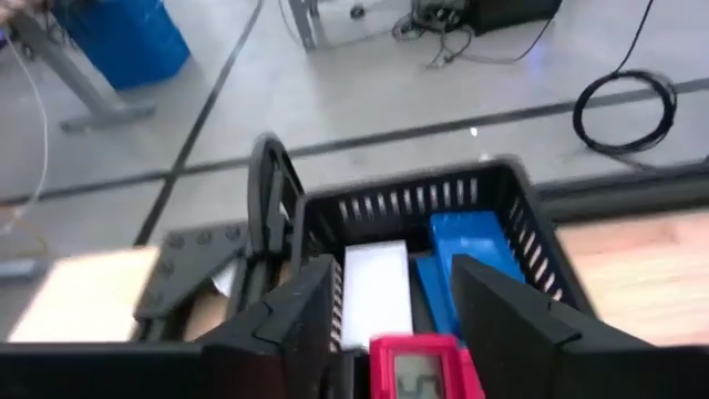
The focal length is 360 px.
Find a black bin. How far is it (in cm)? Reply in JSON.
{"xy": [521, 211], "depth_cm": 16.2}
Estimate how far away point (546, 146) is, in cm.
134.5
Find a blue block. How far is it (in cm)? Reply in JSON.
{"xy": [471, 239], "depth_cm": 17.3}
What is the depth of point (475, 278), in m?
0.09
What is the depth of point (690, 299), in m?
0.17
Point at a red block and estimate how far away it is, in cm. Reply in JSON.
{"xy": [381, 355], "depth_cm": 13.7}
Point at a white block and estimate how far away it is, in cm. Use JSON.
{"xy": [374, 282], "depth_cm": 17.6}
